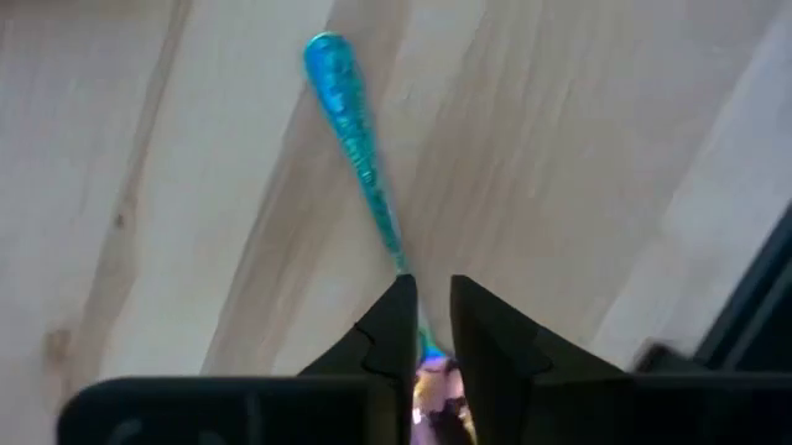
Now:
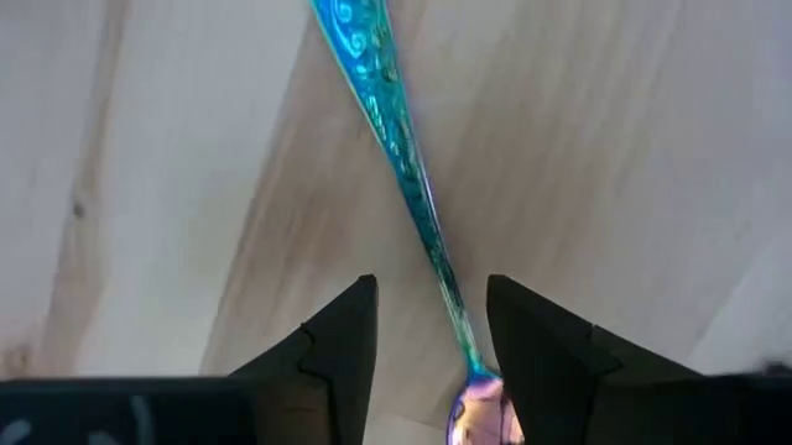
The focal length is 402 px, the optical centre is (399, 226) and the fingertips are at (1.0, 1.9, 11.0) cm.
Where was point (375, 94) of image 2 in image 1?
[351, 137]
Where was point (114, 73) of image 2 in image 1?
[155, 119]
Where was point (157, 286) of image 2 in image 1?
[178, 281]
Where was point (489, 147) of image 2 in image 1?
[436, 175]
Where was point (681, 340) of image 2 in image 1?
[584, 325]
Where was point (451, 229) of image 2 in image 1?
[408, 236]
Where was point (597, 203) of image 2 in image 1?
[519, 213]
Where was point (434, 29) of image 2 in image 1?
[396, 92]
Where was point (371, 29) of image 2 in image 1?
[350, 91]
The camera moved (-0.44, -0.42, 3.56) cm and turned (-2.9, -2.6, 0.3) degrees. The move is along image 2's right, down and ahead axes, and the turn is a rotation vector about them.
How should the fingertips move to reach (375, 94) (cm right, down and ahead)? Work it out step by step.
In image 1: (351, 137)
Lens distortion: small
With the camera's turn undone = (351, 137) rotated by (2.9, 2.6, -0.3) degrees = (368, 116)
Disparity in y = 116 - 94 = 22 px
Pixels from centre = 116 - 226 = -110 px
Depth = (focal length * move down - pixels from centre * move ahead) / disparity = (402 * (-0.42) - (-110) * 3.56) / 22 = (-168.84 - (-391.6)) / 22 = 222.76 / 22 = 10.1 cm
Right of the camera = (x - centre x) * depth / focal length = (375 - 399) * 10.1 / 402 = -0.6 cm
Down from the camera = (y - centre y) * depth / focal length = (94 - 226) * 10.1 / 402 = -3.3 cm
From the fingertips = (right, down, depth) - fingertips = (-0.6, -3.3, 10.1) - (1.0, 1.9, 11.0) = (-1.6, -5.2, -0.9) cm
Between the fingers? no
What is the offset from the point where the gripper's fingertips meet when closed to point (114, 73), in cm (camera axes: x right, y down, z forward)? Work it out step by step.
In image 1: (155, 119)
Lens distortion: small
With the camera's turn undone = (155, 119) rotated by (2.9, 2.6, -0.3) degrees = (175, 101)
Disparity in x = 175 - 114 = 61 px
Pixels from centre = 175 - 399 = -224 px
Depth = (focal length * move right - pixels from centre * move ahead) / disparity = (402 * (-0.44) - (-224) * 3.56) / 61 = (-176.88 - (-797.44)) / 61 = 620.56 / 61 = 10.2 cm
Right of the camera = (x - centre x) * depth / focal length = (114 - 399) * 10.2 / 402 = -7.2 cm
Down from the camera = (y - centre y) * depth / focal length = (73 - 226) * 10.2 / 402 = -3.9 cm
From the fingertips = (right, down, depth) - fingertips = (-7.2, -3.9, 10.2) - (1.0, 1.9, 11.0) = (-8.2, -5.8, -0.8) cm
Between the fingers? no
